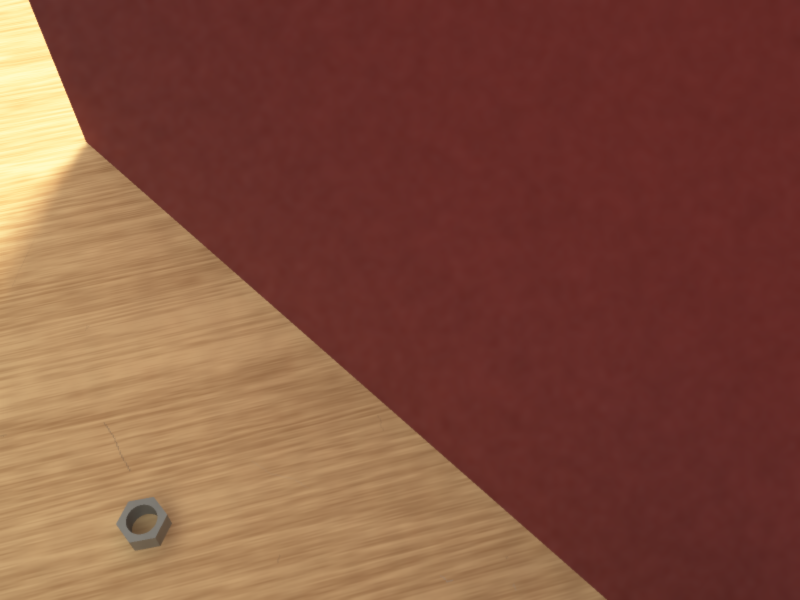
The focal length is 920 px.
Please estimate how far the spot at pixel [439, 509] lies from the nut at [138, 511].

Roughly 6.7 centimeters in a straight line.

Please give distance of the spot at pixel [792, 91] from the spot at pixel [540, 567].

About 13.6 centimeters apart.

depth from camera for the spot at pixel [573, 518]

Depth: 18.1 centimeters.

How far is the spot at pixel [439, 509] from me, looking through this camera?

20.6 centimeters from the camera.

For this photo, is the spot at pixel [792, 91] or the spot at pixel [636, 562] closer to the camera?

The spot at pixel [792, 91], I think.

